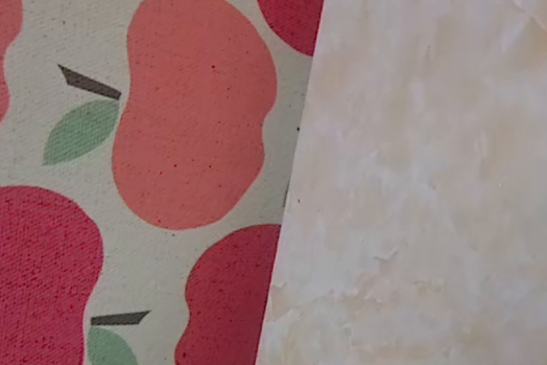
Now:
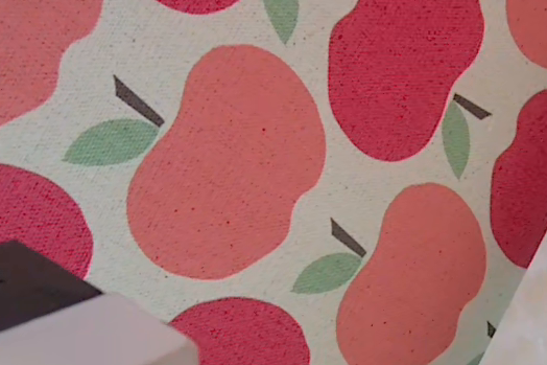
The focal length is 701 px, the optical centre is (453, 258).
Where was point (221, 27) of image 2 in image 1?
out of view
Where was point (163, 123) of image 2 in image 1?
out of view
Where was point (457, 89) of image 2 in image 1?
out of view
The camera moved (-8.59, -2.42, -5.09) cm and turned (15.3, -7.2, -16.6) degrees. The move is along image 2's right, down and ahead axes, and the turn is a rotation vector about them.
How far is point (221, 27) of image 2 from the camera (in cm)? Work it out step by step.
Same point in image 1: out of view, so can't triangulate
Depth by eye ≈ 56.8 cm
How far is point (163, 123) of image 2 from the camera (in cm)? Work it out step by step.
Same point in image 1: out of view, so can't triangulate
Depth by eye ≈ 55.5 cm
